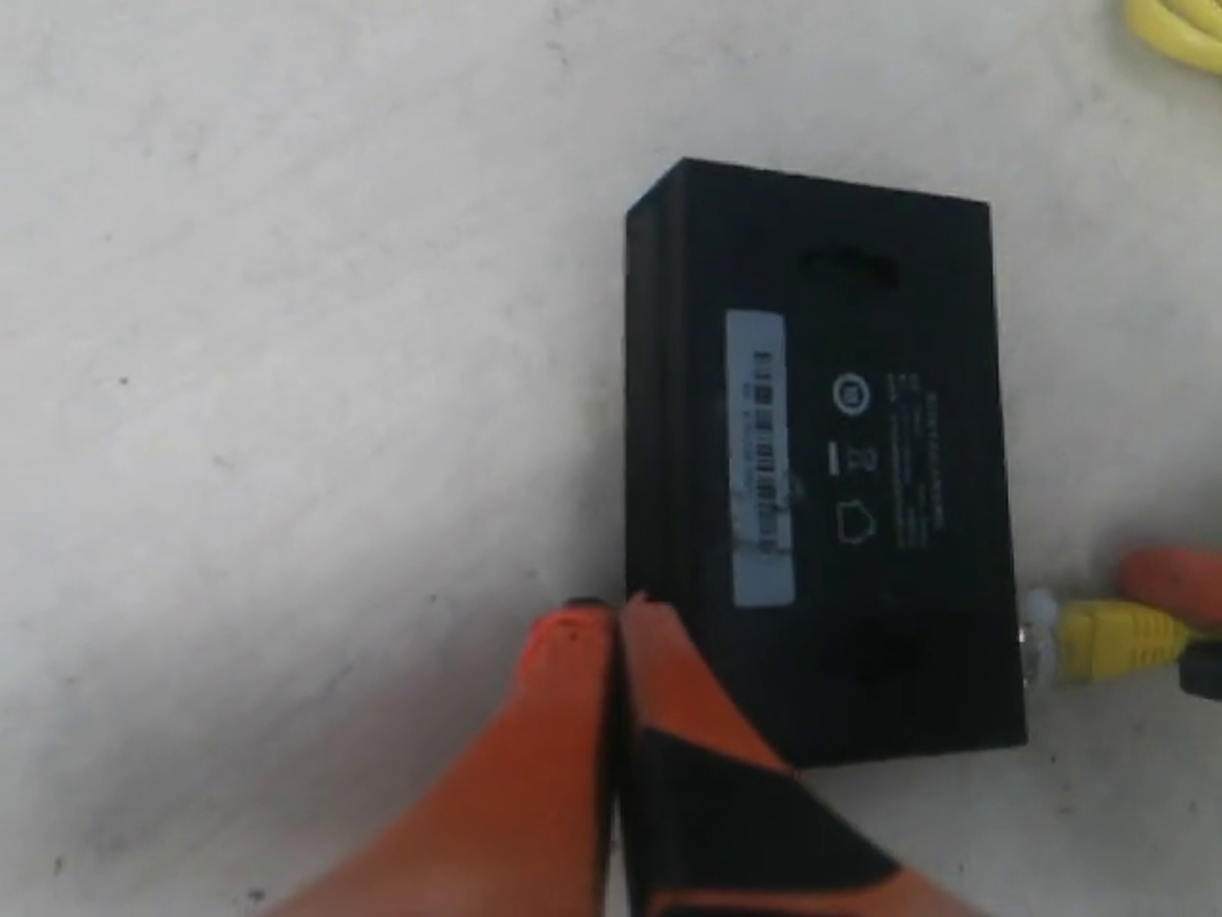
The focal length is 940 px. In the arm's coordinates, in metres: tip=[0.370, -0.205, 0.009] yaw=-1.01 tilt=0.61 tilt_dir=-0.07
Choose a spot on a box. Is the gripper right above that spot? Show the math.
Box: at (823, 447)
Spot straight below the gripper: (568, 649)
Error right in the picture ~ 0.028 m
Error up in the picture ~ 0.029 m
Picture right, in the arm's axes = (cos(yaw), sin(yaw)) = (cos(-1.01), sin(-1.01)) = (0.532, -0.847)
Picture up, in the arm's axes = (-sin(yaw), cos(yaw)) = (0.847, 0.532)
Move = error right * picture right + error up * picture up = 0.028 * (0.532, -0.847) + 0.029 * (0.847, 0.532) = (0.039, -0.008) m
New position = tip + move = (0.370, -0.205) + (0.039, -0.008) = (0.409, -0.213) m
Distance to move = sqrt(0.039**2 + (-0.008)**2) = 0.040 m
Lined up (within 0.02 m)? 0.040 >= 0.02, so no
